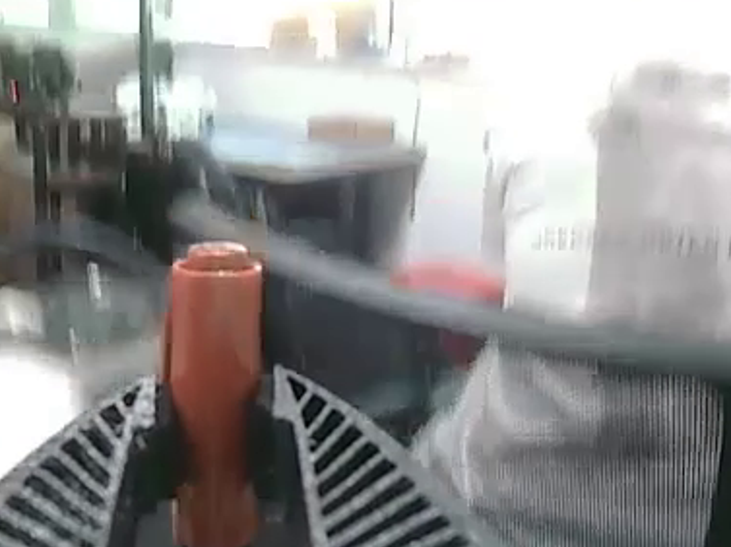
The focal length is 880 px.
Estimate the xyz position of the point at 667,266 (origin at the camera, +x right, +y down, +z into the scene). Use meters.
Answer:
(0.220, -0.005, 0.669)

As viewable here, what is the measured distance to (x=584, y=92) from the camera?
68.7cm

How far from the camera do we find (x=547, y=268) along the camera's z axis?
71.3 cm

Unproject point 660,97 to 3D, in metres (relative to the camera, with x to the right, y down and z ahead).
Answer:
(0.210, -0.126, 0.655)

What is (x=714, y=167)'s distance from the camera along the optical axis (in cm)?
64.4

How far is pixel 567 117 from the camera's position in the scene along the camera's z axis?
694 millimetres

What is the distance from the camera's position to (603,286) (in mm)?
693

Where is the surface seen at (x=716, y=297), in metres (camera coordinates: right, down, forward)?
(0.251, 0.017, 0.662)

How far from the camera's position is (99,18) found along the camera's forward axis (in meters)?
2.802

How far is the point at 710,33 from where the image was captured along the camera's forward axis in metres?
0.656

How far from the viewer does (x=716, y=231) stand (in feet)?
2.140

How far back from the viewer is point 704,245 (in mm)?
657
